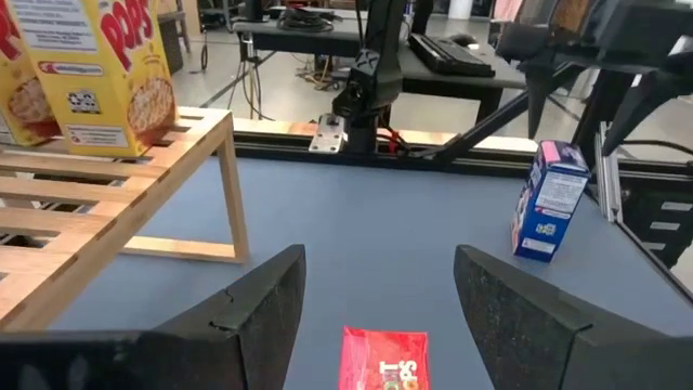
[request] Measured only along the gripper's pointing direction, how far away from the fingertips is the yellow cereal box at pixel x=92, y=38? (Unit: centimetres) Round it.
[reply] 11 centimetres.
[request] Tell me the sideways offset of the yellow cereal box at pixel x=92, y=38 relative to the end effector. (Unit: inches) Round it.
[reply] Left: 6 inches.
